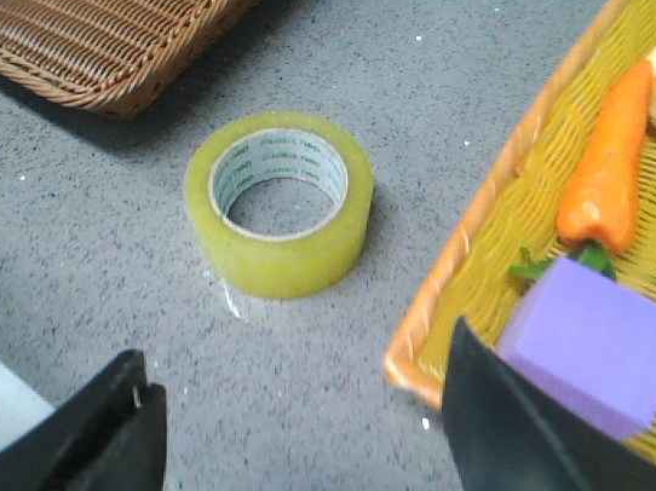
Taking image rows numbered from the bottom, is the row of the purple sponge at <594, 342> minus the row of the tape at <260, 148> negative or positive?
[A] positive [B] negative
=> B
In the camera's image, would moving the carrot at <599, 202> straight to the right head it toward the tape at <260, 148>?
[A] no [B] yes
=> A
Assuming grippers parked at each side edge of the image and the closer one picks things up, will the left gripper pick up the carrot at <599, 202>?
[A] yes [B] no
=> B
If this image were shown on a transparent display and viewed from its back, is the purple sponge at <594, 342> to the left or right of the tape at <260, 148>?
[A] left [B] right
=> A
